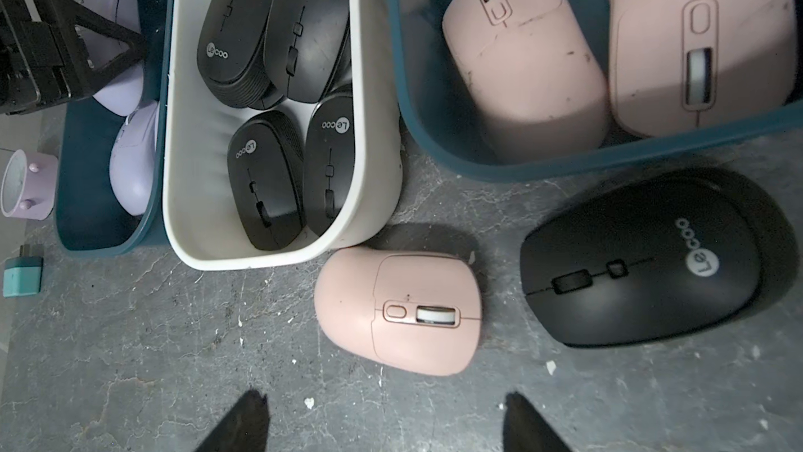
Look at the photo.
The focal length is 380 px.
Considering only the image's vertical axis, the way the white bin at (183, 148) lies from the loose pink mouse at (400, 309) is up.
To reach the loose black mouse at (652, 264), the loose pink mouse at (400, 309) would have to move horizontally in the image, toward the right.
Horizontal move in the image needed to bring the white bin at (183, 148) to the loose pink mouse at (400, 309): right.
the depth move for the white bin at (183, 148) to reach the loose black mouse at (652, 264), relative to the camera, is closer
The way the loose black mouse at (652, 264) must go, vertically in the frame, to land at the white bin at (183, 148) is up.
